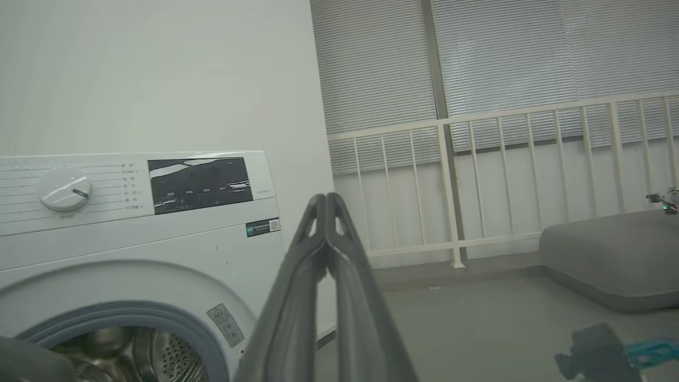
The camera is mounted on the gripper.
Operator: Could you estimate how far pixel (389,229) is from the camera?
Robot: roughly 74.0 inches
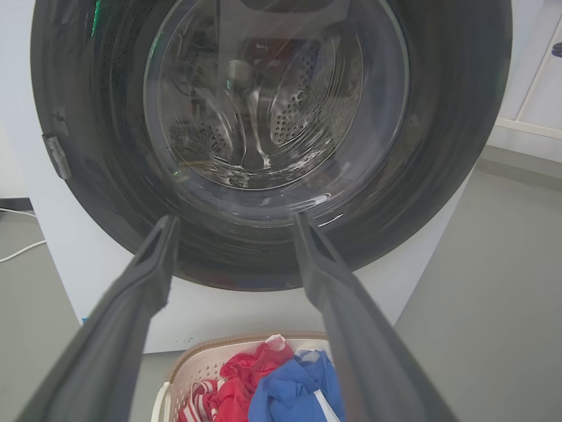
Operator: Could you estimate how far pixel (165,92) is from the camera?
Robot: roughly 12.2 inches
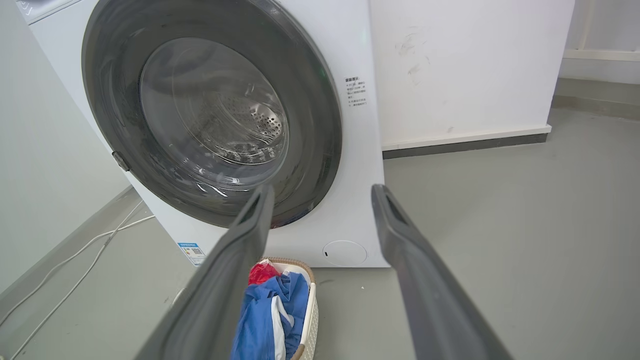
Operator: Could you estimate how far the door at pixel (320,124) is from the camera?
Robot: roughly 15.6 inches
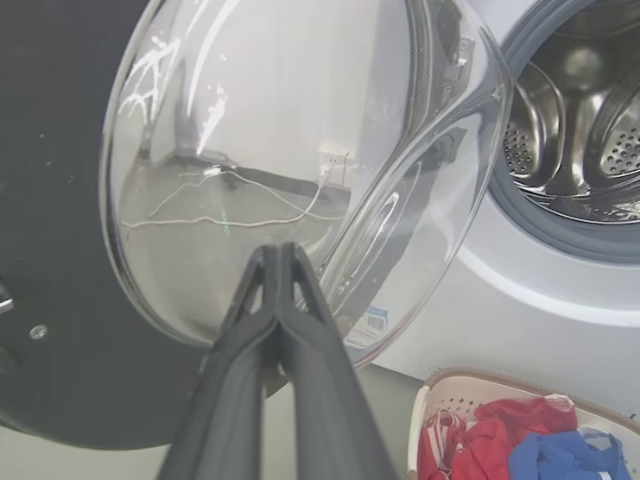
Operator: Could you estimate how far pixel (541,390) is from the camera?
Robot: roughly 22.4 inches
